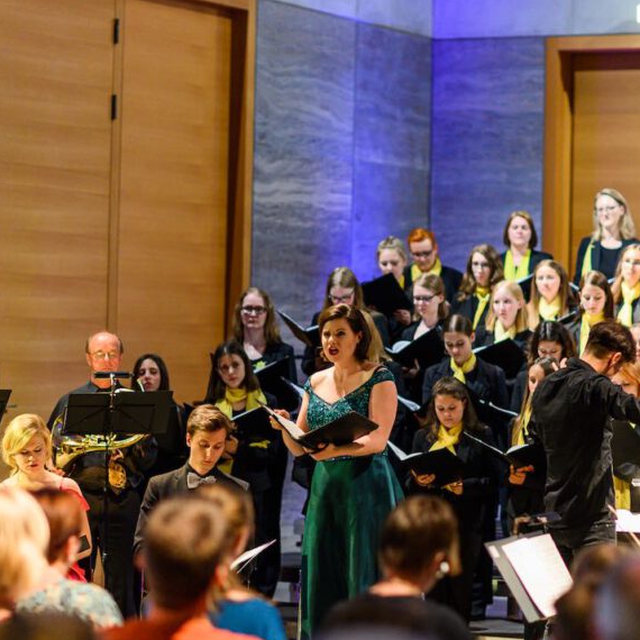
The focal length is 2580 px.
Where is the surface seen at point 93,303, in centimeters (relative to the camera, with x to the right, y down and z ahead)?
(-141, -10, 1609)

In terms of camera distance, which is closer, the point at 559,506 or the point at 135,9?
the point at 559,506

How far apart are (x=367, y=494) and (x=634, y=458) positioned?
8.74 ft

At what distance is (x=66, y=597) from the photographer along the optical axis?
5519 mm

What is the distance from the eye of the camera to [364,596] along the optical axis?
5045mm

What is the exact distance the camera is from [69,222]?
15.9 m

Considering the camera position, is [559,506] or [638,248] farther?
[638,248]

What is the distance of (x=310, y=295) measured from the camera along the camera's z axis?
17.7 metres

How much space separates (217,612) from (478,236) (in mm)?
14265

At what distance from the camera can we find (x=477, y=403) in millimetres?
12938

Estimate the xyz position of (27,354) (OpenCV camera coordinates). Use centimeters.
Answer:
(-175, 20, 1547)

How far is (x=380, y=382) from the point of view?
9.77 metres

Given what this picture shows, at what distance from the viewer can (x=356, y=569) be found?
9.58m

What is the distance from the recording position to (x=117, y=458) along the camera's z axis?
39.8 feet

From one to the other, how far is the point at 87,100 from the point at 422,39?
162 inches

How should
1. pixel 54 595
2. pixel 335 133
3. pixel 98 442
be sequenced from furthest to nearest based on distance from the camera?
1. pixel 335 133
2. pixel 98 442
3. pixel 54 595

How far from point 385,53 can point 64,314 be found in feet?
13.3

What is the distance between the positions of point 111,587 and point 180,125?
5.44m

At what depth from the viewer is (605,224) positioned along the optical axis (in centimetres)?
1645

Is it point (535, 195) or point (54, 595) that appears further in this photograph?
point (535, 195)

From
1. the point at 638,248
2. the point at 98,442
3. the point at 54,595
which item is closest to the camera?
the point at 54,595

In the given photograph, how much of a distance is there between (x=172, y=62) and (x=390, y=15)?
102 inches

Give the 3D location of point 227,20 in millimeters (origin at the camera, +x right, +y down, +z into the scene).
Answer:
(-619, -2001, 17299)
